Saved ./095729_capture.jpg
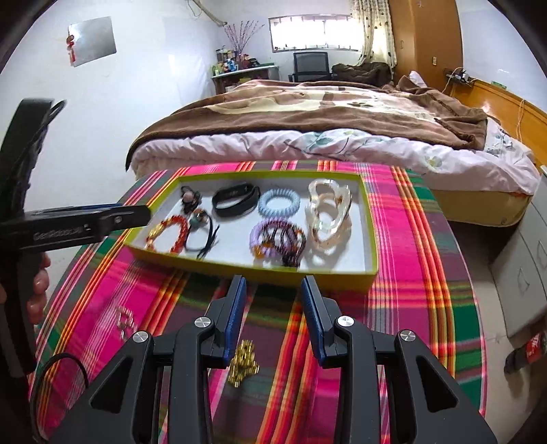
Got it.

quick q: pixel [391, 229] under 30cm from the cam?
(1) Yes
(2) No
(1)
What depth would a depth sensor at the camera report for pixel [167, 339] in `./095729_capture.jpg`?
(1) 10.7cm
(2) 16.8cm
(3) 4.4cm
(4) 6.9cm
(4)
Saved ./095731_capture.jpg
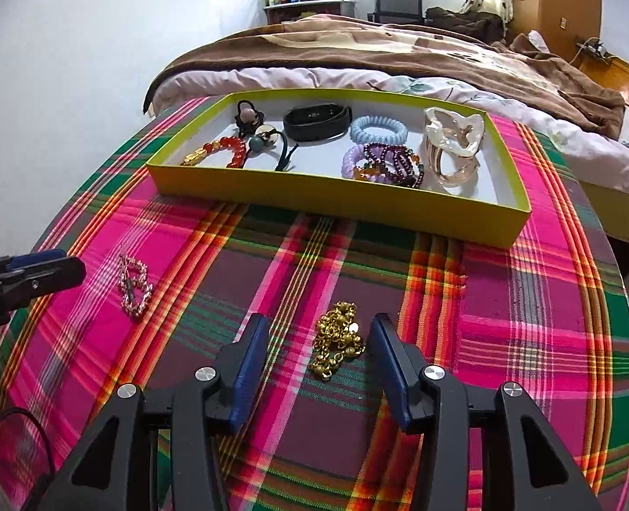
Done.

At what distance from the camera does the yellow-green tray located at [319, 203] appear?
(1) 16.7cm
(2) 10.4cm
(1)
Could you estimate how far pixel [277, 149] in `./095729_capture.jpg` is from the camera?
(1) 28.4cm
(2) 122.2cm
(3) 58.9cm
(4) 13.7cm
(3)
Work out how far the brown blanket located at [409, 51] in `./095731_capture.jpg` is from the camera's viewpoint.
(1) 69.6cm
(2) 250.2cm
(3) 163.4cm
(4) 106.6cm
(1)
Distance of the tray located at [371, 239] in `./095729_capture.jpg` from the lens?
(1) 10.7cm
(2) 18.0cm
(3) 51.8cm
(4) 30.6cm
(2)
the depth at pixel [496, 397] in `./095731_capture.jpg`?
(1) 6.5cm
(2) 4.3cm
(1)
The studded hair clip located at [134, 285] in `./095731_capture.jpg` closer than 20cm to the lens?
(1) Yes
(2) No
(1)
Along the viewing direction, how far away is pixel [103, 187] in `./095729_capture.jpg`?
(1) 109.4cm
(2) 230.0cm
(1)
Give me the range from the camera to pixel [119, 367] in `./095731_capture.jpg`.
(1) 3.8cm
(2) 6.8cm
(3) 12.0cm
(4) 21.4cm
(3)
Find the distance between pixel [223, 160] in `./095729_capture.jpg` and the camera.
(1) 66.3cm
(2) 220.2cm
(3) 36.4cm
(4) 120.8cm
(1)
